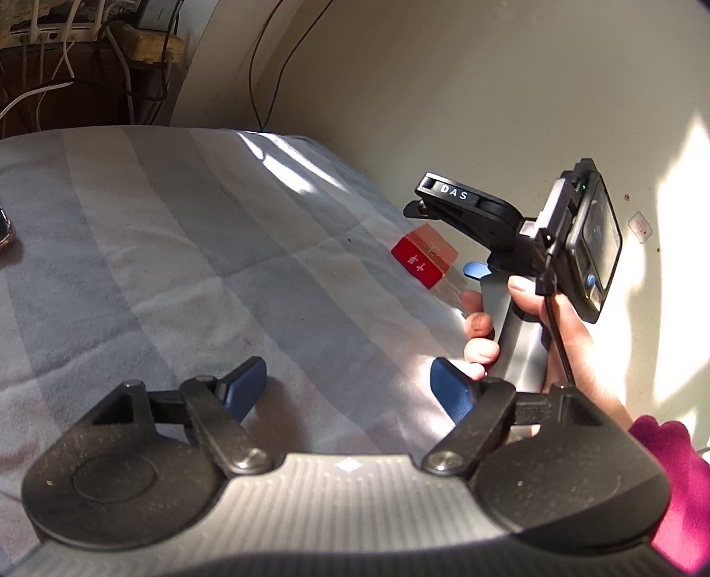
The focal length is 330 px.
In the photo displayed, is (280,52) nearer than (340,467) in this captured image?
No

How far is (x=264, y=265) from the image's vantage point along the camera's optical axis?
21.8 centimetres

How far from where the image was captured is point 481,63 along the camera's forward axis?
1.019ft

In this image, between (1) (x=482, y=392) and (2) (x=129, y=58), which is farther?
(2) (x=129, y=58)

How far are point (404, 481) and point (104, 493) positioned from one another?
5.8cm

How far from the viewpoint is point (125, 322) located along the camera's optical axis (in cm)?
13.6

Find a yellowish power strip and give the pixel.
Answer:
(147, 40)

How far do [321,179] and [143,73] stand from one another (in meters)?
0.31

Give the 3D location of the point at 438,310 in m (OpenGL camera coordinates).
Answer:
(0.086, -0.021, -0.303)

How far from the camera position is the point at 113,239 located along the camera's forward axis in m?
0.16

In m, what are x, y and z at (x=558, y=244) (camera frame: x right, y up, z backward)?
(0.123, 0.025, -0.163)

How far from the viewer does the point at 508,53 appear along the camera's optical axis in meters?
0.29

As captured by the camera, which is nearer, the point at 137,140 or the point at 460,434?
the point at 460,434

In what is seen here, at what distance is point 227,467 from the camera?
0.189ft

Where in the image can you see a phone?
(5, 231)

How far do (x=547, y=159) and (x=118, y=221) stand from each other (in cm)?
41.7

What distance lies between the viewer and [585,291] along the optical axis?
179mm

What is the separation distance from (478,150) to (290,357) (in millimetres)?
330

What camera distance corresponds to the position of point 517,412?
87 mm
